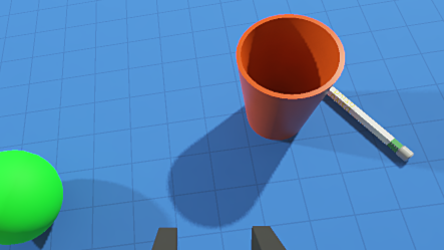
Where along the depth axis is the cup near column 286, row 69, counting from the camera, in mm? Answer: 288 mm
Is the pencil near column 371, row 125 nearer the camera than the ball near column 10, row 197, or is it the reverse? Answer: The ball
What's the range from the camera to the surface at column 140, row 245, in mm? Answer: 254 mm
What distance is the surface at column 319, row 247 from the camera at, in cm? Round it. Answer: 25 cm
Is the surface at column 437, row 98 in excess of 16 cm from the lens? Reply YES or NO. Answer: YES
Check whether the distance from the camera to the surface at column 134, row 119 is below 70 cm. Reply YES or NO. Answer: YES
